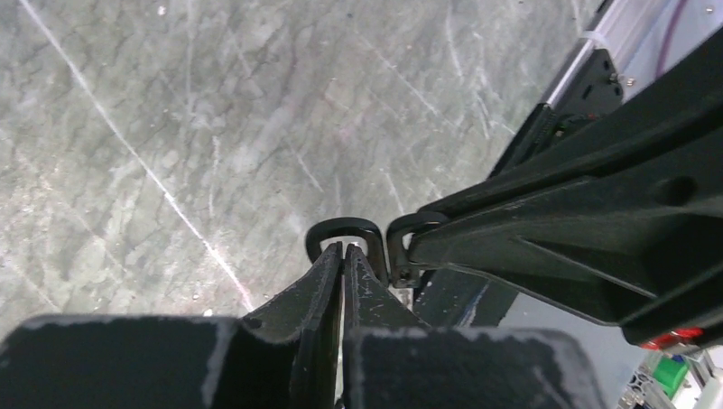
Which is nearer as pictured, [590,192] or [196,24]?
[590,192]

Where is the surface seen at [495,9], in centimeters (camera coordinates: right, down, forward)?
(10.3, -15.0, 29.9)

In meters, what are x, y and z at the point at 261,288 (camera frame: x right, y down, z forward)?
(-0.065, 0.055, 0.254)

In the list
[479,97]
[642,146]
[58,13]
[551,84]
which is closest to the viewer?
[642,146]

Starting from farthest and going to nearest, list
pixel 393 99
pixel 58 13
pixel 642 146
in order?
pixel 393 99 > pixel 58 13 > pixel 642 146

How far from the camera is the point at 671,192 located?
0.10 m

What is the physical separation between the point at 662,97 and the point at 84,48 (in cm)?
23.0

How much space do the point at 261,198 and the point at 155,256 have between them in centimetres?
6.7

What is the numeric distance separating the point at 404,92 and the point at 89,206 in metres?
0.20

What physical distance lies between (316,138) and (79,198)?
0.431 feet

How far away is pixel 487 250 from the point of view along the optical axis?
13.7cm

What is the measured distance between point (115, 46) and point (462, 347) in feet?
0.72

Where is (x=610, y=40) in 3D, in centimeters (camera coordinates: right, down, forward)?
(24.1, -15.9, 37.4)

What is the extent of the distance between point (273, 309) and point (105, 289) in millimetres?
174

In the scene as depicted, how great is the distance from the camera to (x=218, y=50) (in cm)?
20.9

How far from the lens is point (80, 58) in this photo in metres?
0.18

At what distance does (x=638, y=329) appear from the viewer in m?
0.13

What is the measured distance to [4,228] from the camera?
181 millimetres

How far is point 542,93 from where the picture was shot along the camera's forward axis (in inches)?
13.71

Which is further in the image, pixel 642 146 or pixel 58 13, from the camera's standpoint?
pixel 58 13

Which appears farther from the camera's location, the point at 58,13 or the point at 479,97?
the point at 479,97

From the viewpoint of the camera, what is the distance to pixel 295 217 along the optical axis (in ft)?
0.83

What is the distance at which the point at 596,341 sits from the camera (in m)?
0.51
